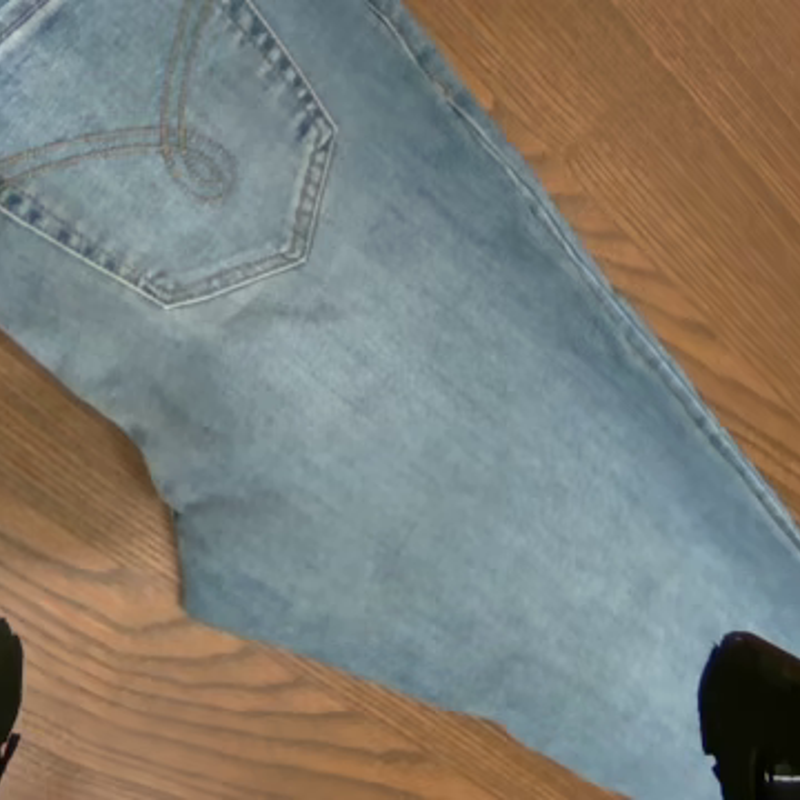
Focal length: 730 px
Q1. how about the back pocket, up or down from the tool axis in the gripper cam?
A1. up

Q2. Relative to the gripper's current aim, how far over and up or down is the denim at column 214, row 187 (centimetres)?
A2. left 6.7, then up 1.9

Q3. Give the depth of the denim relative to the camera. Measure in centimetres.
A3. 31.4

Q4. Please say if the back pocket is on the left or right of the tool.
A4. left

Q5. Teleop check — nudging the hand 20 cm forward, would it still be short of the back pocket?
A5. yep

